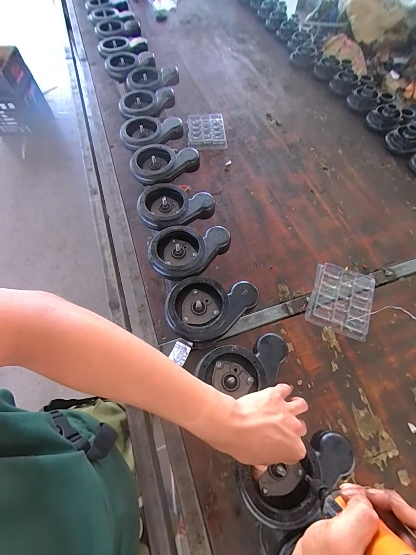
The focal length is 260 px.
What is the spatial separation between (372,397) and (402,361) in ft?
0.389

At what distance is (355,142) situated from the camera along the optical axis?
0.973 meters

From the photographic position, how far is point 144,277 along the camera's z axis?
705mm

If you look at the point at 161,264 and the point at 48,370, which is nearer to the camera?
the point at 48,370

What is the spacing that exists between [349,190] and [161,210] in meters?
0.661

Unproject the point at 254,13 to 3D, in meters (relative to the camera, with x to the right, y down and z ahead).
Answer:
(0.272, -1.557, 1.527)

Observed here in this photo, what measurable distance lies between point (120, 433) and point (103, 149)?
35.53 inches

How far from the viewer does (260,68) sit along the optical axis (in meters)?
1.354

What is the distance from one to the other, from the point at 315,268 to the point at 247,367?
0.394 metres

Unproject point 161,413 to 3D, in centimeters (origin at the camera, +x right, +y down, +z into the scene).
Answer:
(-4.9, 14.2, 27.0)

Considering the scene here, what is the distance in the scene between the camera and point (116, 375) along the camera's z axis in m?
0.251

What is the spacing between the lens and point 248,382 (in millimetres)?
423

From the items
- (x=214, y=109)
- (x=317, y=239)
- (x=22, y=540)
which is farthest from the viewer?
(x=214, y=109)

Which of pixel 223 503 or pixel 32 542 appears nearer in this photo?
pixel 32 542

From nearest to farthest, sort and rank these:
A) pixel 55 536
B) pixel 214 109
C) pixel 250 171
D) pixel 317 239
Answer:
pixel 55 536
pixel 317 239
pixel 250 171
pixel 214 109

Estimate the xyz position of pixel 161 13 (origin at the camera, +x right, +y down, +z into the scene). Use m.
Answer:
(-0.290, -1.648, 1.615)

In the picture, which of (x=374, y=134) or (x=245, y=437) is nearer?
(x=245, y=437)

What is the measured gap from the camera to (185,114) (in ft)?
3.430

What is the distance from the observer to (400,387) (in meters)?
0.579

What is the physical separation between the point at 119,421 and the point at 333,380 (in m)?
0.476

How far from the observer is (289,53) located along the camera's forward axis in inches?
52.77

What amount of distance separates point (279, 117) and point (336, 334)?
3.021 ft

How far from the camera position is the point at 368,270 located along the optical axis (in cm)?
70.7
